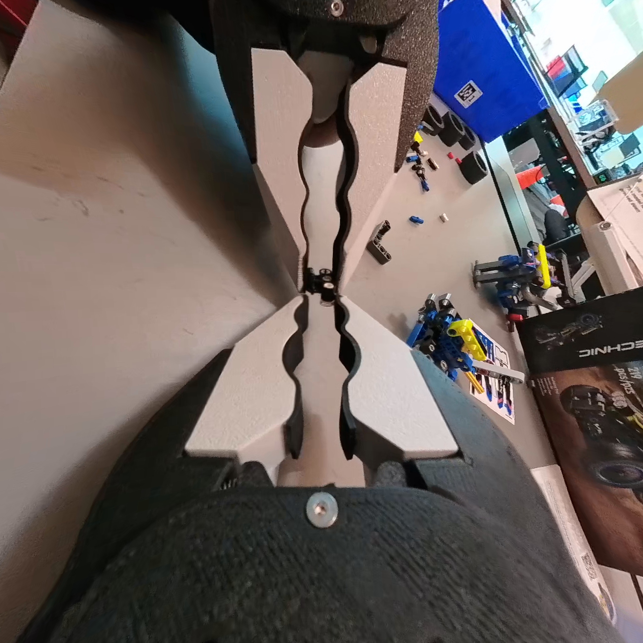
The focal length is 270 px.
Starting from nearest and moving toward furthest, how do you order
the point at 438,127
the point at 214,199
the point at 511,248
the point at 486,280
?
the point at 214,199 → the point at 486,280 → the point at 438,127 → the point at 511,248

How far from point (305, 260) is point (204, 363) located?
70 mm

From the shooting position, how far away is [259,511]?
49 mm

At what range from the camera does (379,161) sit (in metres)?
0.125

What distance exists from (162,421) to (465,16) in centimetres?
57.8

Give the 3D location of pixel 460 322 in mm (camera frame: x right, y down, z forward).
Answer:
(96, 0, 186)

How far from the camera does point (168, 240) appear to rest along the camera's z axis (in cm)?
13.3

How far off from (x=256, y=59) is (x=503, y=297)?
0.329m

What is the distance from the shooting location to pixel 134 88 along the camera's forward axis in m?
0.146

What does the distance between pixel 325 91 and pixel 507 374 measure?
229 mm

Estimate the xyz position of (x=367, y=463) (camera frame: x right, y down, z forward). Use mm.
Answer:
(13, 40, 76)

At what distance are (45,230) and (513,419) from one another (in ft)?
1.231

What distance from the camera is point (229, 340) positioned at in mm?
135

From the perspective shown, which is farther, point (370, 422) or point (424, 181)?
point (424, 181)

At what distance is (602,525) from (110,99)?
20.33 inches

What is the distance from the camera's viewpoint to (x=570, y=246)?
0.724m

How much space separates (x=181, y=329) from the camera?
0.405 feet

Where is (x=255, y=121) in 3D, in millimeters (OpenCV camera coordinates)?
(-28, -84, 114)

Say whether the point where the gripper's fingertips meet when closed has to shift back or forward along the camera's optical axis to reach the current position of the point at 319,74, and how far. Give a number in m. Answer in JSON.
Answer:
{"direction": "back", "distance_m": 0.021}

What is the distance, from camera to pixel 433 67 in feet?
0.385

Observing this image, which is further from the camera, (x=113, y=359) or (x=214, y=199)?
(x=214, y=199)

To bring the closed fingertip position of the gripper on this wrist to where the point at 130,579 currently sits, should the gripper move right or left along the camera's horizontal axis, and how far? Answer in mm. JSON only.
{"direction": "left", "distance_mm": 29}

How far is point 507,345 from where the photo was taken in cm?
32.2

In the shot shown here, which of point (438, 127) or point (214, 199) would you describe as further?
point (438, 127)

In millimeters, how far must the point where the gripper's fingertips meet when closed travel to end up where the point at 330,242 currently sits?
65

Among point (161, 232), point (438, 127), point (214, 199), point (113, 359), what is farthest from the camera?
point (438, 127)

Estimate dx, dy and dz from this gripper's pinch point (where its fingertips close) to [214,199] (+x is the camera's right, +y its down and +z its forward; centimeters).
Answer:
(-6.1, -5.5, 0.1)
